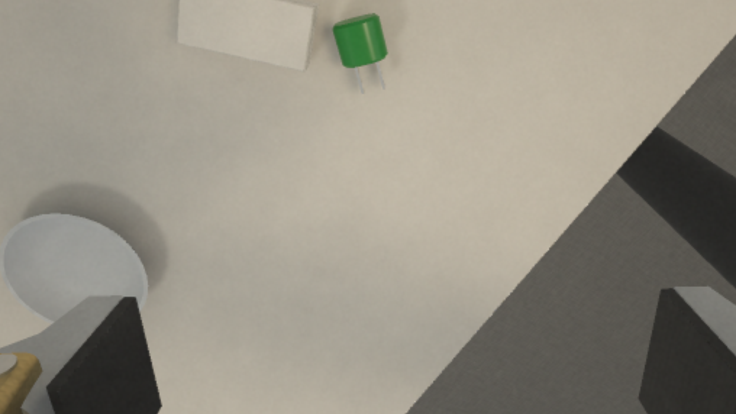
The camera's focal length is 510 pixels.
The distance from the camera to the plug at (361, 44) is 27.8 centimetres.
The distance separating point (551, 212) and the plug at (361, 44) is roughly 17.6 centimetres.
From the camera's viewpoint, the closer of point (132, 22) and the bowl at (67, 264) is point (132, 22).
